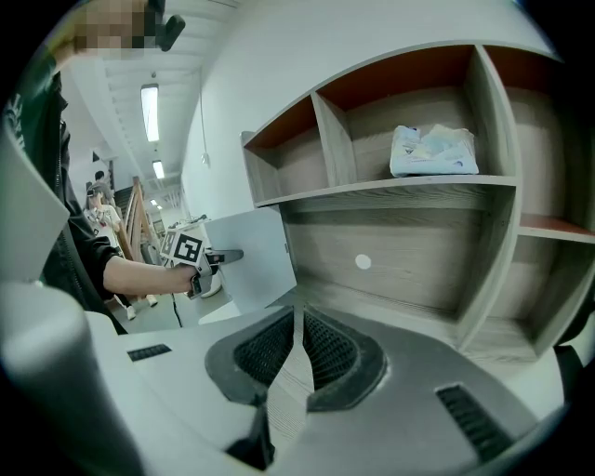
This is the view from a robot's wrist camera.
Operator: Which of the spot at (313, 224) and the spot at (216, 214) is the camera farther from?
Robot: spot at (216, 214)
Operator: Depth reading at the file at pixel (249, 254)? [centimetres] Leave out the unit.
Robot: 40.9
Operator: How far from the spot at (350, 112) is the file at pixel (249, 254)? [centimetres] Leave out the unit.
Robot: 48.6
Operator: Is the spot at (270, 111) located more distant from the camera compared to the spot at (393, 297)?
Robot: yes
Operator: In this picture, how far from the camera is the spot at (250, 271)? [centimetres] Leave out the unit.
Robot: 41.0
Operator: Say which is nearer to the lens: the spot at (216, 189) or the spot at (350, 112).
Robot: spot at (350, 112)
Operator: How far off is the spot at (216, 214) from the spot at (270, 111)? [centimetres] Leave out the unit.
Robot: 122.0
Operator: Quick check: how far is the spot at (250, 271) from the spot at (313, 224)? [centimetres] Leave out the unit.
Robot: 26.5
